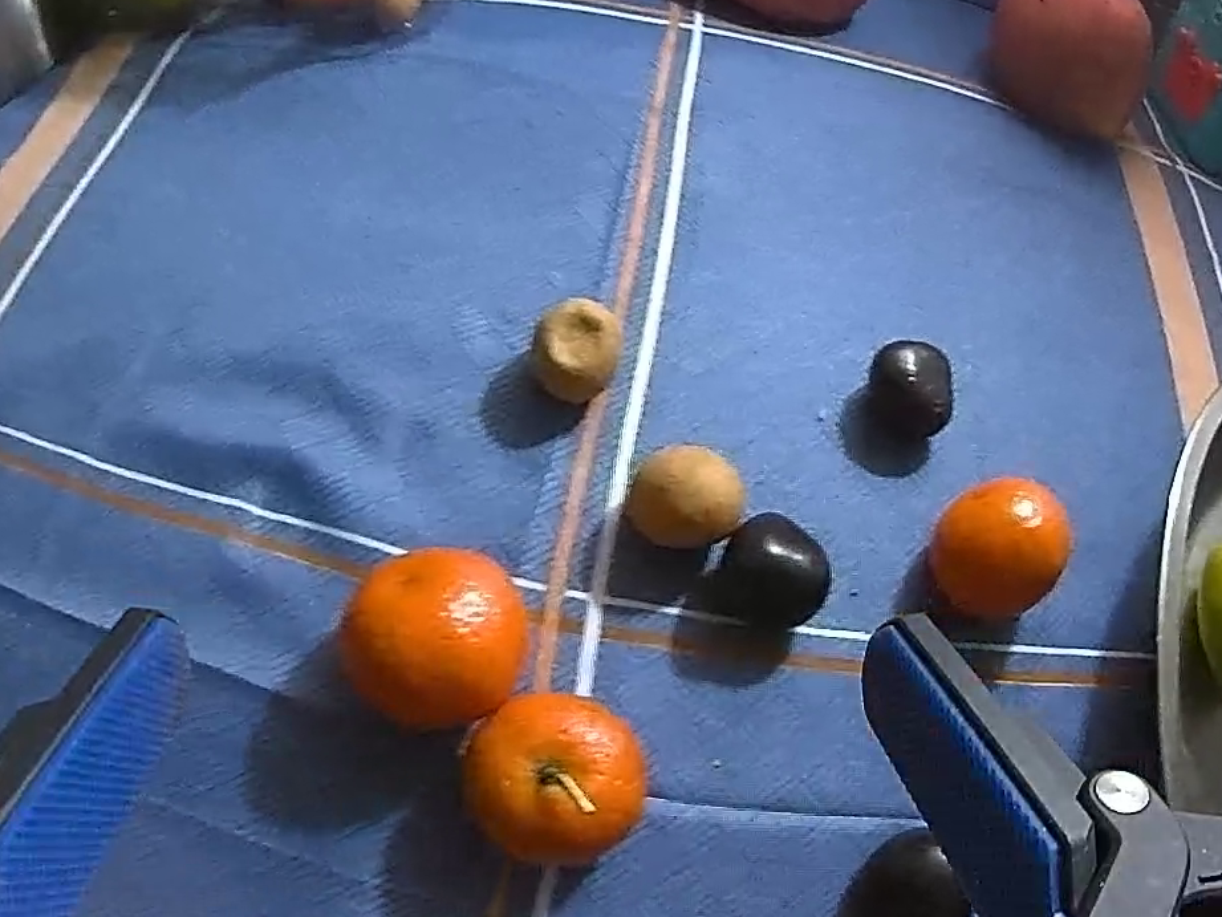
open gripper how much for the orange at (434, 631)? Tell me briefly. I'd estimate 39mm.
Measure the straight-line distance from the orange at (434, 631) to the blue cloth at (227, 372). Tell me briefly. It comes to 105mm.
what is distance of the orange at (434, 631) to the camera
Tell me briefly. The orange at (434, 631) sits about 153mm away.
